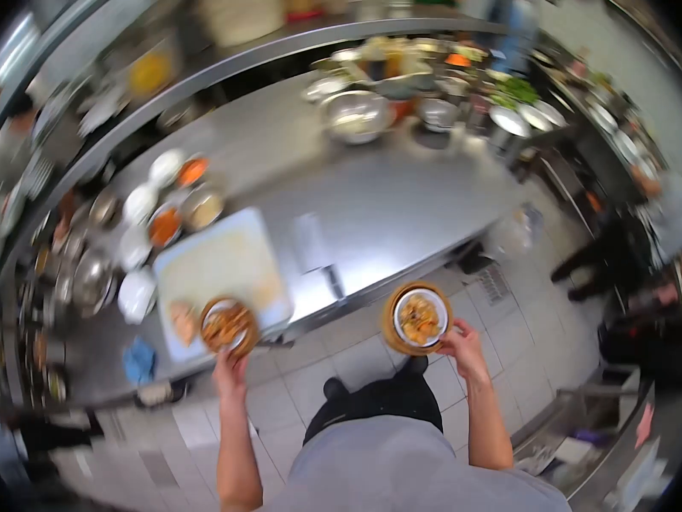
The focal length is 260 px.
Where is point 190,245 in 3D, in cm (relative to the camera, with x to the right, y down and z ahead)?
(-44.2, -3.1, 67.9)

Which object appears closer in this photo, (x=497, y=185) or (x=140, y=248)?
(x=140, y=248)

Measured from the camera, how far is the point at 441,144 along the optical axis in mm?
810

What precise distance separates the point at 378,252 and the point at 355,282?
122 millimetres

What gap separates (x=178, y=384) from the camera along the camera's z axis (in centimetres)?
100.7

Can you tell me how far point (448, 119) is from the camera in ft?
2.625

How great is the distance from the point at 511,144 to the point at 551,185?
1004mm

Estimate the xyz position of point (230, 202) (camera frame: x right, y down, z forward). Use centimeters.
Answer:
(-32.4, -15.7, 71.4)

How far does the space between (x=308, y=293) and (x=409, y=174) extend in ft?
1.622

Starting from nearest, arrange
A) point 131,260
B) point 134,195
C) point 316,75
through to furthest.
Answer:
point 131,260
point 134,195
point 316,75

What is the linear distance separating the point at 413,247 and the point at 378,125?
417mm

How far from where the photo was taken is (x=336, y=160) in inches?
32.19

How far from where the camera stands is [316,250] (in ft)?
2.310

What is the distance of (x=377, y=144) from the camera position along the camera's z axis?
2.709 ft

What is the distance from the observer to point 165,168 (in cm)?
74.6

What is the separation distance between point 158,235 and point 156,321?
0.855 feet

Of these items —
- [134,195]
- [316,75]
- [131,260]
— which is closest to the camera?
[131,260]

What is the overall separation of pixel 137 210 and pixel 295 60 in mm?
1632

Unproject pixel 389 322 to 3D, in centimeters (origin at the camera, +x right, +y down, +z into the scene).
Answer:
(9.1, 12.5, 47.5)

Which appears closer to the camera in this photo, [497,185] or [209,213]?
[209,213]

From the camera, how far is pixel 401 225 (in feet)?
2.504

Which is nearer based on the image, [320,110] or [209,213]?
[209,213]

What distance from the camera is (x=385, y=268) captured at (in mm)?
687
